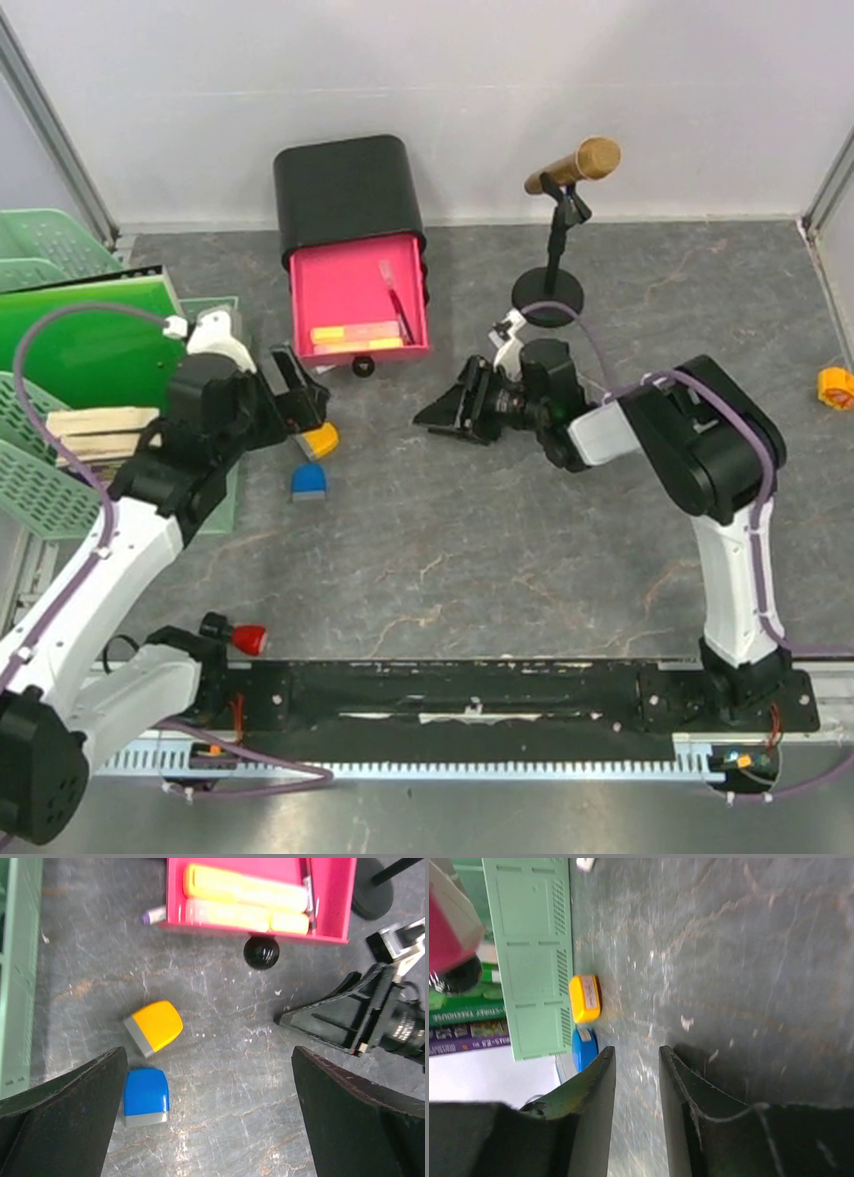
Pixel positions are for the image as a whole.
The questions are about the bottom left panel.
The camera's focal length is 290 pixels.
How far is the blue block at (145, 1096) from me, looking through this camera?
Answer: Approximately 270 millimeters
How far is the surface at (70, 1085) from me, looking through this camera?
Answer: Approximately 94 millimeters
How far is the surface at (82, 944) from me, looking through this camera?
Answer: Approximately 287 millimeters
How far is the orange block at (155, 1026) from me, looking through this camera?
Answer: Approximately 283 millimeters
